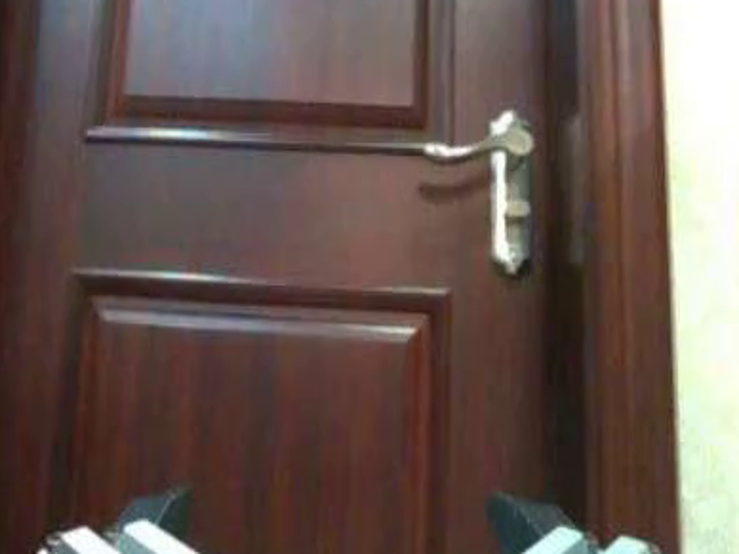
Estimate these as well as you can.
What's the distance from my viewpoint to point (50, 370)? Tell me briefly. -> The distance from the camera to point (50, 370) is 676 mm.
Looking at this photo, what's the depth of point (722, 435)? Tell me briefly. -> The picture puts point (722, 435) at a depth of 600 mm.
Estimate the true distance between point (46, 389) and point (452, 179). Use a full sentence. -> The segment joining point (46, 389) and point (452, 179) has a length of 502 mm.
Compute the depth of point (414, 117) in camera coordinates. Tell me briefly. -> The distance between the lens and point (414, 117) is 751 mm.
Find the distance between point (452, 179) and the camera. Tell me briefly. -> The z-distance from the camera to point (452, 179) is 738 mm.
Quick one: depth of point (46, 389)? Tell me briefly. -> Point (46, 389) is at a depth of 672 mm.
